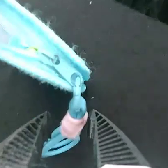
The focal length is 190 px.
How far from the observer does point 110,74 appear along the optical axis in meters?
0.305

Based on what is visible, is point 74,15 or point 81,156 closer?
point 81,156

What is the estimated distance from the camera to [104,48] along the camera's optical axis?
33.4cm

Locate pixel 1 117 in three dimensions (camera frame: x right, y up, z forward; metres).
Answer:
(-0.108, -0.044, 0.236)

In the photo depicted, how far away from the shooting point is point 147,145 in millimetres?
251

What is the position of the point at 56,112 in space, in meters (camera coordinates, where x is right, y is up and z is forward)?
(-0.037, -0.039, 0.253)

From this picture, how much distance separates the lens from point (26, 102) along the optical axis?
0.252 meters

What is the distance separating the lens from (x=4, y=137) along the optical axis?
0.730 feet

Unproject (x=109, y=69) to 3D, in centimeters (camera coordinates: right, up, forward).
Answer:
(4.0, 2.3, 30.9)

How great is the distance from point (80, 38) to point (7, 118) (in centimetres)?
18.8

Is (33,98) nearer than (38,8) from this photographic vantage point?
Yes

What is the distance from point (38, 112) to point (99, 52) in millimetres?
151

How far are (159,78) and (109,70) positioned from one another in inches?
3.17

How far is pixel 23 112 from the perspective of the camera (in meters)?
0.245

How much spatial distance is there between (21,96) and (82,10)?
0.739 ft

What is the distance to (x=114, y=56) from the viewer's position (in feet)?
1.074

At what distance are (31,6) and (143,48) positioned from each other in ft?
0.758

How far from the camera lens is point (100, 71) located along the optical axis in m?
0.305

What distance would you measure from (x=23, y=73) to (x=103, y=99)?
0.126 metres

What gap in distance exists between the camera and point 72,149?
0.230 meters

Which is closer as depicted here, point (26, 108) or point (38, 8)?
point (26, 108)
